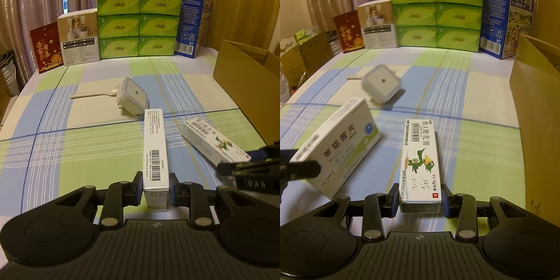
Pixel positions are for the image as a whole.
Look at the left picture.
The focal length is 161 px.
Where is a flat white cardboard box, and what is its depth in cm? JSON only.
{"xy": [155, 155], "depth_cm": 16.1}
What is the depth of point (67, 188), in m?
0.201
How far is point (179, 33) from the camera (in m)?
0.489
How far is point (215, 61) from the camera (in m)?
0.550
